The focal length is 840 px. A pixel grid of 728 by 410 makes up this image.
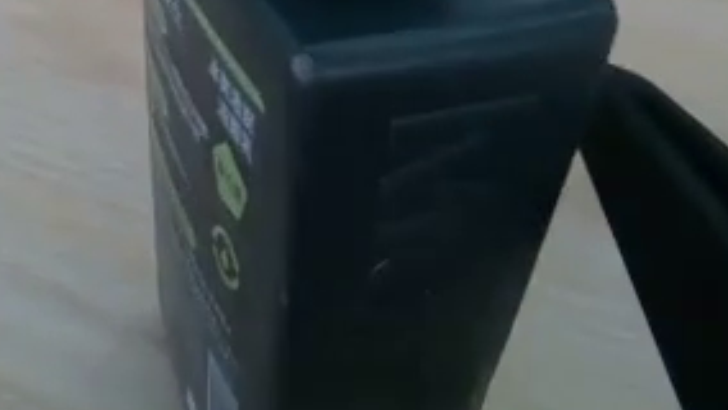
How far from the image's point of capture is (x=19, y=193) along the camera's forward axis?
199 millimetres

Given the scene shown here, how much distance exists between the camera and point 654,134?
11.4 centimetres

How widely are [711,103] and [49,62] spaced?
194mm

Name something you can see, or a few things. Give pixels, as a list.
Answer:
- bottle [367,201]

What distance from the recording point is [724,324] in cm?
9.7

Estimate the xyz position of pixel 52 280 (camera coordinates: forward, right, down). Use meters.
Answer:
(0.182, -0.071, 0.018)

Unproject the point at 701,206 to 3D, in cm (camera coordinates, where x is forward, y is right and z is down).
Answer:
(10.1, 3.6, 0.0)

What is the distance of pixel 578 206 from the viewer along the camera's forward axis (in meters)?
0.223

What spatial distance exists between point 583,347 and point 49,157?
0.135m

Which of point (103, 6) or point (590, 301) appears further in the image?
point (103, 6)

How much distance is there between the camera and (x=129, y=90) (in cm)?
23.3

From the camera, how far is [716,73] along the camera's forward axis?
0.900 feet

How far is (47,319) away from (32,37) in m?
0.111

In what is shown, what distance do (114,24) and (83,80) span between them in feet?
0.103

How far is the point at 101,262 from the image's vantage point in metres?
0.187

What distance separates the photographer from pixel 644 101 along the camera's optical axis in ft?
0.391
